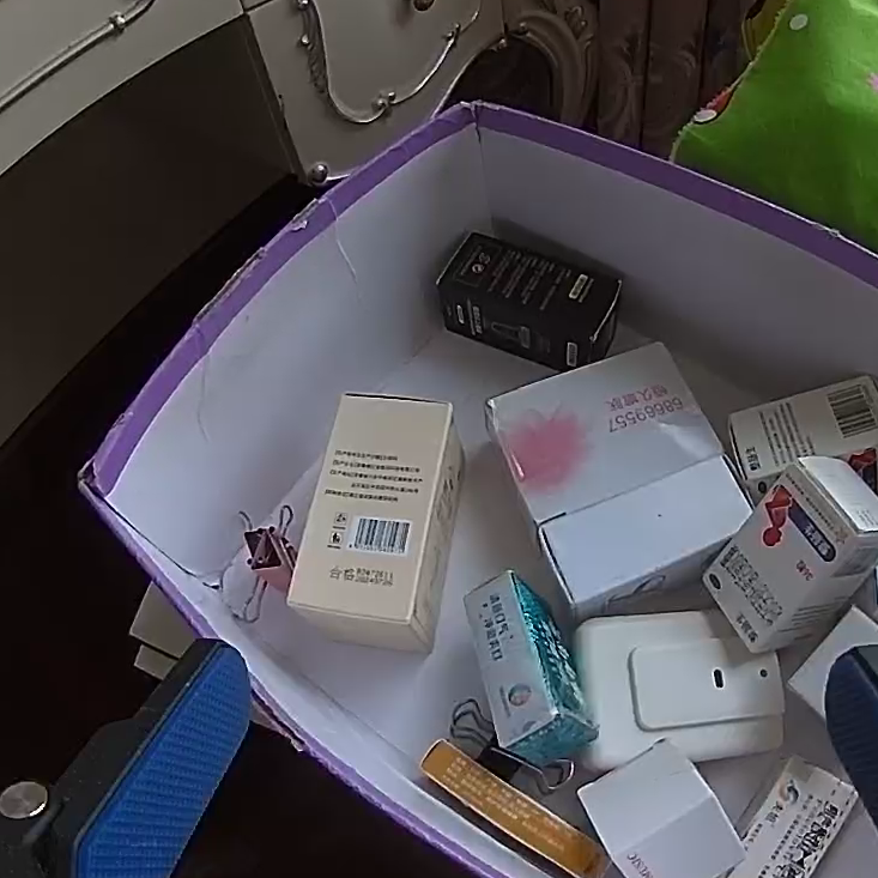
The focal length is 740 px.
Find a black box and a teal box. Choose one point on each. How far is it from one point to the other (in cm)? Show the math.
Black box: pixel (510, 297), depth: about 34.8 cm
Teal box: pixel (537, 703), depth: about 24.1 cm
Offset across the image: about 15.8 cm
Depth offset = 34.8 - 24.1 = 10.7 cm
Distance = sqrt(offset across the image^2 + depth offset^2) = sqrt(15.8^2 + 10.7^2) = 19.1 cm
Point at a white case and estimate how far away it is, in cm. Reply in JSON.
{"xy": [683, 682], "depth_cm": 27.1}
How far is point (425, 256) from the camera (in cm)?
35.5
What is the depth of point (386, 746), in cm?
28.0
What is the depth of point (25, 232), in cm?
77.6
